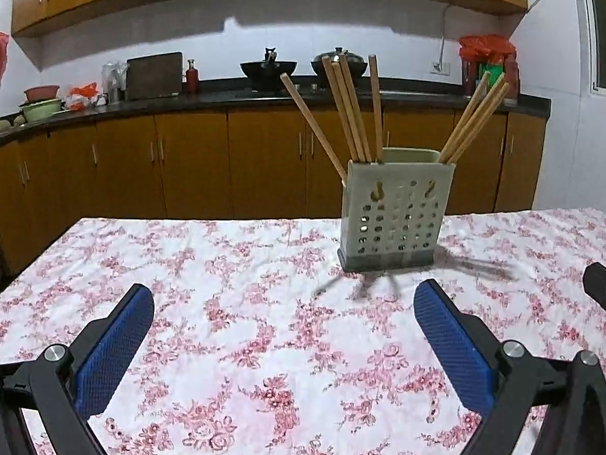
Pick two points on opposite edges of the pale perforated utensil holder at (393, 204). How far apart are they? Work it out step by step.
Real size ≈ 15.7 cm
Edge pixels: (392, 268), (401, 148)
Apparent size = √((401 − 392)² + (268 − 148)²) = 120 px
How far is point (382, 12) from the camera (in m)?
1.789
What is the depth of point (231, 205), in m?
1.647
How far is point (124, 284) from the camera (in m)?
0.355
